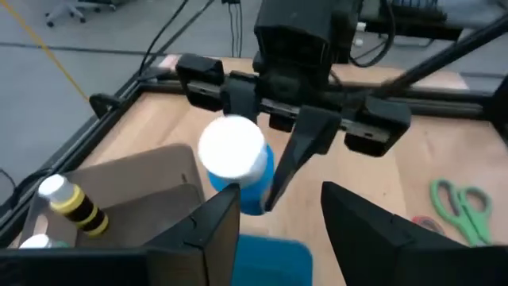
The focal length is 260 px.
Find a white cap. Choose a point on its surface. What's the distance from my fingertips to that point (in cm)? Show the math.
Where the fingertips would meet: pixel (280, 191), depth ≈ 11.0 cm
White cap: pixel (232, 146), depth ≈ 10.5 cm
Forward = object depth - fingertip depth = 10.5 - 11.0 = -0.5 cm
Right of the fingertips ≈ -2.0 cm
Down from the fingertips ≈ -1.9 cm
Distance = sqrt(forward^2 + right^2 + down^2) = sqrt((-0.5)^2 + (-2.0)^2 + (-1.9)^2) = 2.8 cm
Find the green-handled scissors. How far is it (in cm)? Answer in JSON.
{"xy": [468, 218], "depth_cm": 34.0}
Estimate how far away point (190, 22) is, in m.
3.007
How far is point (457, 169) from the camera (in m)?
0.404
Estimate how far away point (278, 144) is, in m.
0.461
